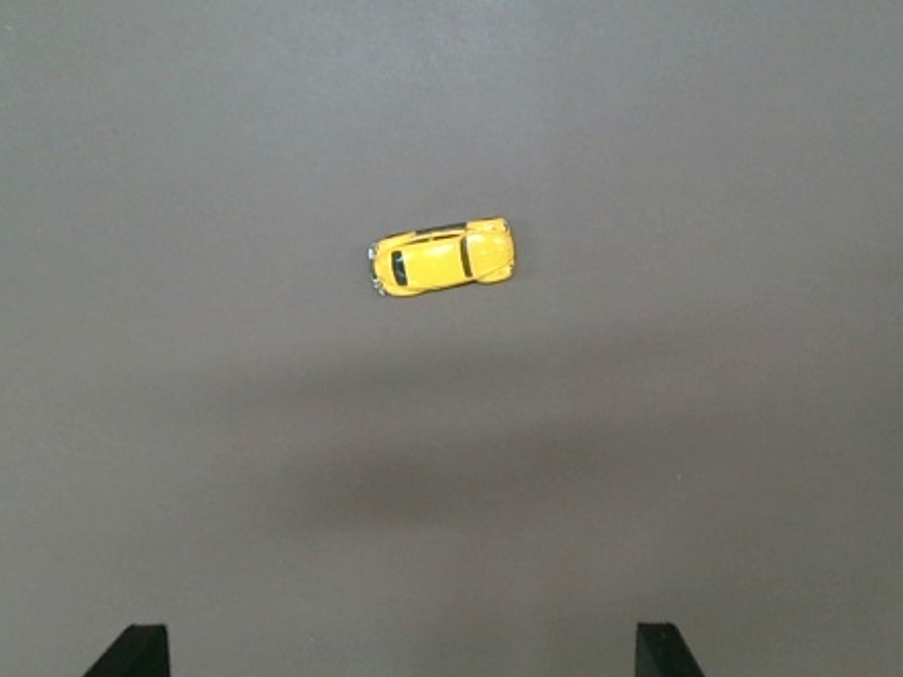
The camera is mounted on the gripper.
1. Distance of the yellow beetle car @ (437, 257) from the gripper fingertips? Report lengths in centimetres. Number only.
43.3
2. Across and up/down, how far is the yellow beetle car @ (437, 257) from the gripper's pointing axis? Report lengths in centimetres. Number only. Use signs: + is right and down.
[-0.3, -8.3]
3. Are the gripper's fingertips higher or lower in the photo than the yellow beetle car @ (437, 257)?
lower
